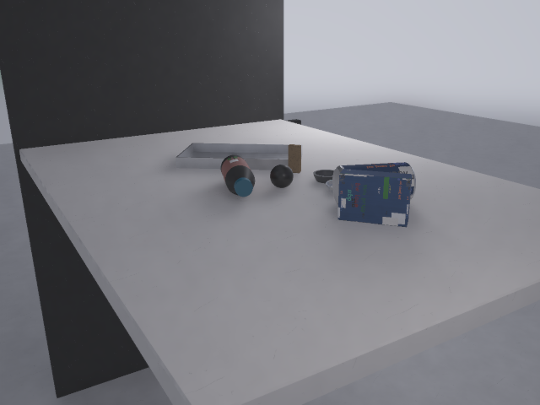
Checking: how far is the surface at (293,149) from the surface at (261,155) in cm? 15.5cm
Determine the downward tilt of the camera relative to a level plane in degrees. 19 deg
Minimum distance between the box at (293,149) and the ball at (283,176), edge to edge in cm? 8.0cm
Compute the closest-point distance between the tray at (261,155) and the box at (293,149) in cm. 0.6cm
